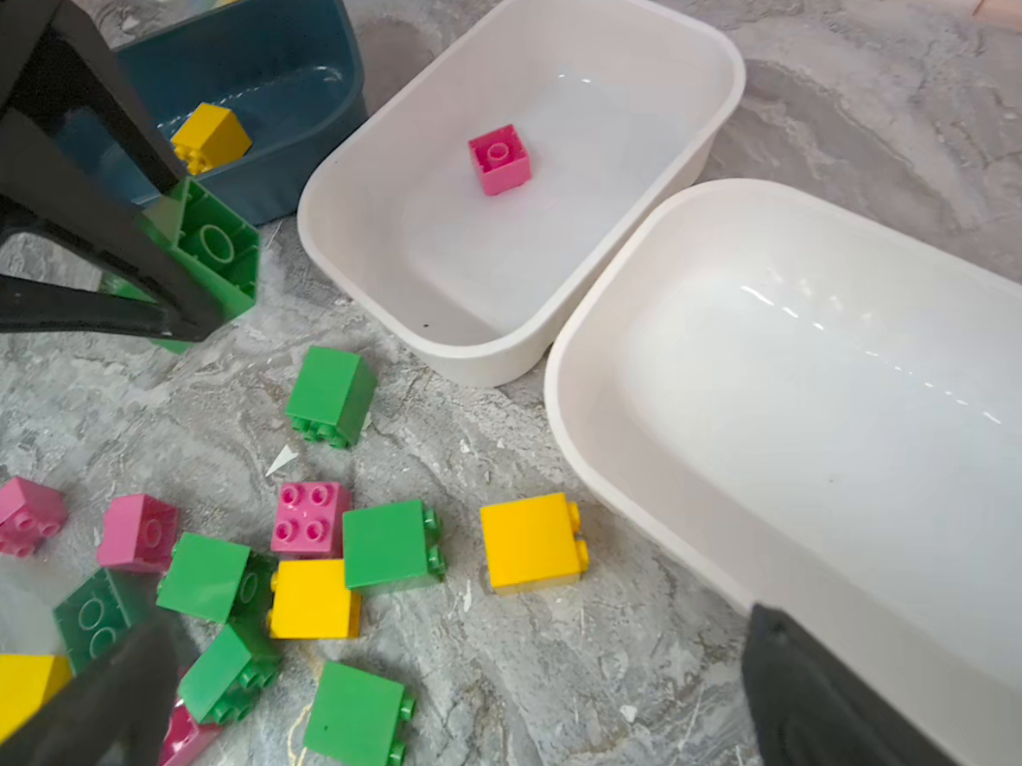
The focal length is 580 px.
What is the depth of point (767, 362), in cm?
29.5
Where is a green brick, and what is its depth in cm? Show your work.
Location: (390, 537)
Edge pixels: (344, 554), (437, 541)
Apparent span = √((437 − 344)² + (554 − 541)²) = 94 px
Actual span ≈ 4.3 cm
Distance = focal length × actual span / apparent span = 580 × 4.3 / 94 = 26.5 cm
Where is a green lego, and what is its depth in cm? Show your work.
Location: (332, 394)
Edge pixels: (295, 385), (368, 409)
Apparent span = √((368 − 295)² + (409 − 385)²) = 77 px
Actual span ≈ 4.1 cm
Distance = focal length × actual span / apparent span = 580 × 4.1 / 77 = 30.9 cm
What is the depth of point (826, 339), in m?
0.293
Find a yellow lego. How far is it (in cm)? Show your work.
Location: (533, 548)
Edge pixels: (486, 552), (575, 535)
Apparent span = √((575 − 486)² + (552 − 535)²) = 91 px
Actual span ≈ 3.9 cm
Distance = focal length × actual span / apparent span = 580 × 3.9 / 91 = 24.9 cm
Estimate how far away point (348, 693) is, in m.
0.252
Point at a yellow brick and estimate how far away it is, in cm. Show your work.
Location: (314, 605)
Edge pixels: (274, 599), (359, 599)
Apparent span = 359 − 274 = 85 px
Actual span ≈ 4.2 cm
Distance = focal length × actual span / apparent span = 580 × 4.2 / 85 = 28.7 cm
